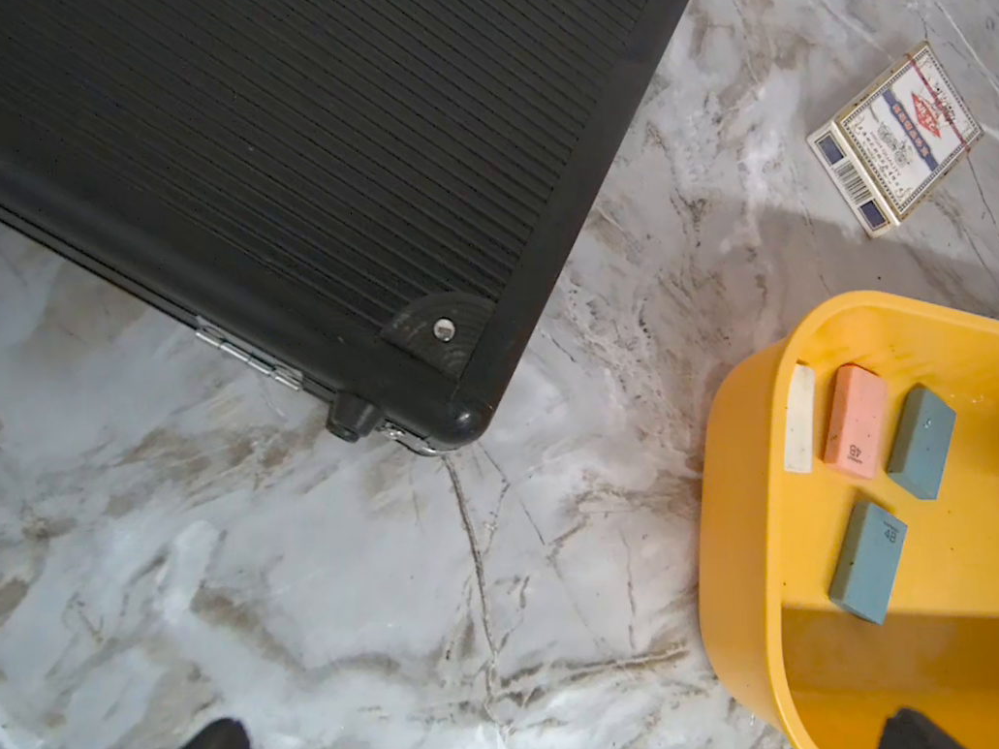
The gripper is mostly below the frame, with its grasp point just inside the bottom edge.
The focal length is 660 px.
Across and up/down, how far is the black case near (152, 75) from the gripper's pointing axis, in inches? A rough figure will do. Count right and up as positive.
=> [-4, 3]
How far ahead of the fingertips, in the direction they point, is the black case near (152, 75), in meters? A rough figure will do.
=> 0.13
